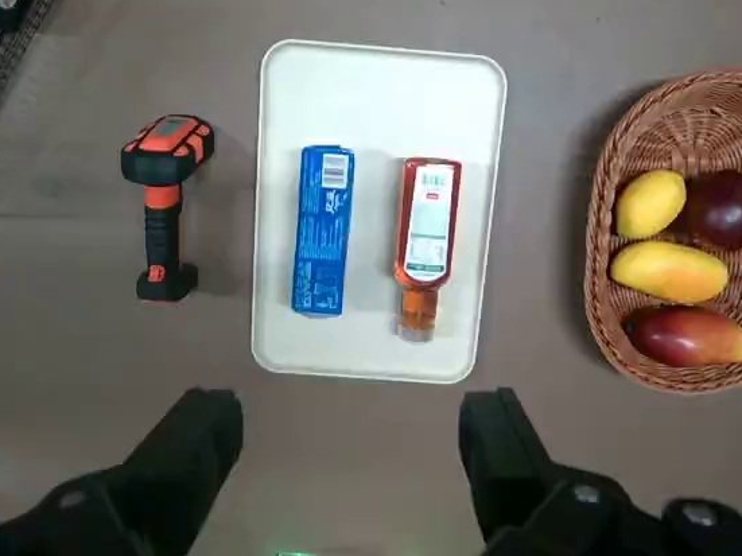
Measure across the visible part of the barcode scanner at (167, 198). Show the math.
Real size: about 19.1 cm
Edge pixels: (167, 116), (167, 300)
Size in the image = 300 - 116 = 184 px
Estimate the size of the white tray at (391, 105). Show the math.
Real size: about 38.0 cm
Edge pixels: (362, 378), (386, 49)
Size in the image = sqrt((386 - 362)^2 + (378 - 49)^2) = 330 px
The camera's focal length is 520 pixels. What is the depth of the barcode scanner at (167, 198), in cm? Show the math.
Distance = focal length * real size / size in the image = 520 * 19.1 / 184 = 54.0 cm
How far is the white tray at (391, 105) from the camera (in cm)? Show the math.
Distance = focal length * real size / size in the image = 520 * 38.0 / 330 = 59.9 cm
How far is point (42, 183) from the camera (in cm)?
58.5
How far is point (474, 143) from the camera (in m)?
0.58
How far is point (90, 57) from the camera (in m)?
0.56
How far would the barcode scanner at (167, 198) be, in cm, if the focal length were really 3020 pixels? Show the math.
Distance = focal length * real size / size in the image = 3020 * 19.1 / 184 = 313.5 cm
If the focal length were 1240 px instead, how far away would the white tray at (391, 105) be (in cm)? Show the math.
Distance = focal length * real size / size in the image = 1240 * 38.0 / 330 = 142.8 cm
